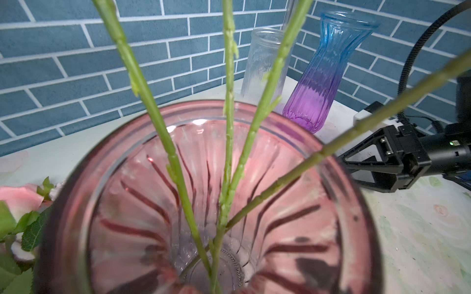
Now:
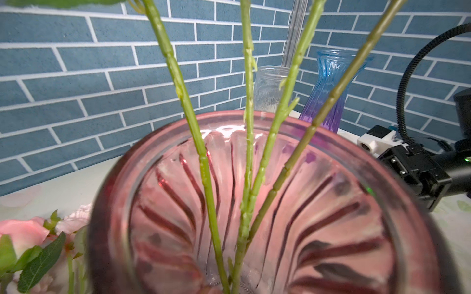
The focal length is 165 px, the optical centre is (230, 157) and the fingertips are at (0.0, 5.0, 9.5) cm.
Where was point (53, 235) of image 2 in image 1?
[48, 200]
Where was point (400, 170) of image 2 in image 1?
[387, 151]
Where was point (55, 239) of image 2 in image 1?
[50, 205]
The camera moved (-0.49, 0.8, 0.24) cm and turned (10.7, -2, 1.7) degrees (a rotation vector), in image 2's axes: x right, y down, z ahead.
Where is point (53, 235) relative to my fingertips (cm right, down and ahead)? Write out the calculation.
In image 1: (48, 200)
Lens distortion: small
Corrected for the turn = (48, 200) rotated by (-10.7, 2, -1.7) degrees = (50, 238)
Shift in x = 50 − 53 = -3 px, too small to triangulate
Depth ≈ 21.6 cm
Right of the camera ≈ -23.3 cm
Down from the camera ≈ 9.5 cm
From the fingertips = (right, down, depth) − fingertips = (-23.3, 9.5, 21.6) − (0.0, 5.0, 9.5) = (-23.3, 4.5, 12.1) cm
Is that point where the fingertips would close? no
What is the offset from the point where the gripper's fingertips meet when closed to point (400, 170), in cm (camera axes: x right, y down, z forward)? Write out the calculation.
In image 1: (387, 151)
Lens distortion: small
Corrected for the turn = (387, 151) rotated by (-10.7, 2, -1.7) degrees = (400, 177)
Shift in y = 177 − 170 = 7 px, too small to triangulate
Depth ≈ 22.2 cm
Right of the camera ≈ 23.1 cm
Down from the camera ≈ 1.6 cm
From the fingertips = (right, down, depth) − fingertips = (23.1, 1.6, 22.2) − (0.0, 5.0, 9.5) = (23.1, -3.4, 12.7) cm
Is that point where the fingertips would close? no
